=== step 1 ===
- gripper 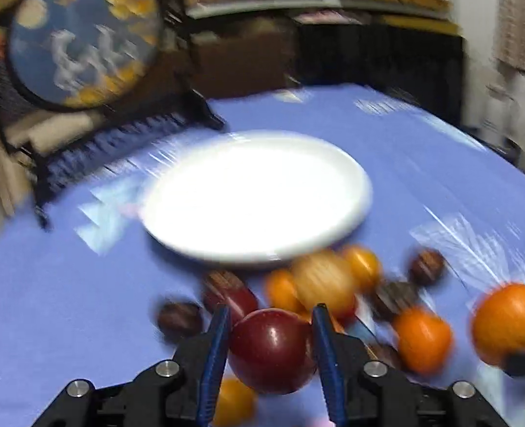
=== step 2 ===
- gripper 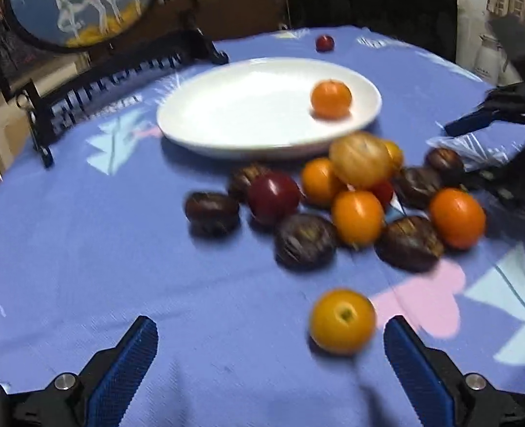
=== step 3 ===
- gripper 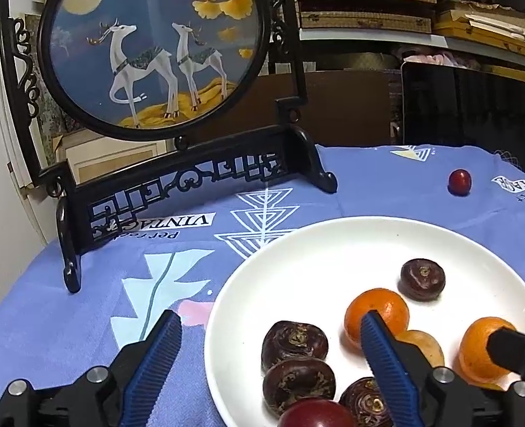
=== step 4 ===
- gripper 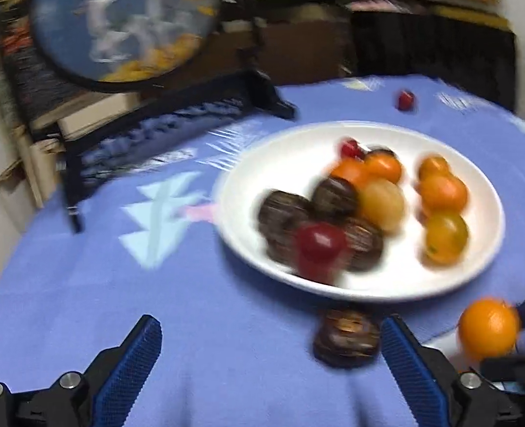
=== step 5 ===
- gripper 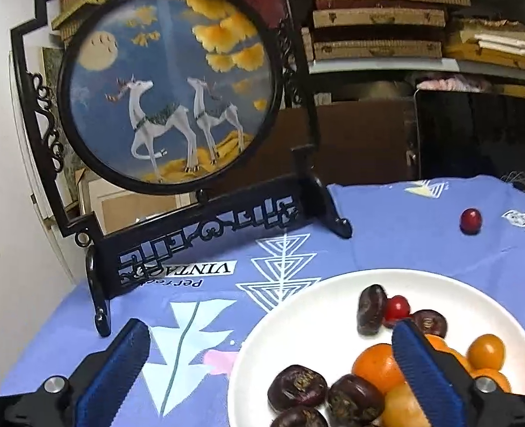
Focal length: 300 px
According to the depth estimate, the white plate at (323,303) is 28.4 cm from the camera.
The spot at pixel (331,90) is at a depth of 112.2 cm.
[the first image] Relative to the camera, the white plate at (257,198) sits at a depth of 35.7 cm.
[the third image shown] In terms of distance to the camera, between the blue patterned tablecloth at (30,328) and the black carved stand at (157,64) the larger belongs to the black carved stand.
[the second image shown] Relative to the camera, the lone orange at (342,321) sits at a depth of 13.2 cm.
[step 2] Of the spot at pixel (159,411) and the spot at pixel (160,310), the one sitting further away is the spot at pixel (160,310).
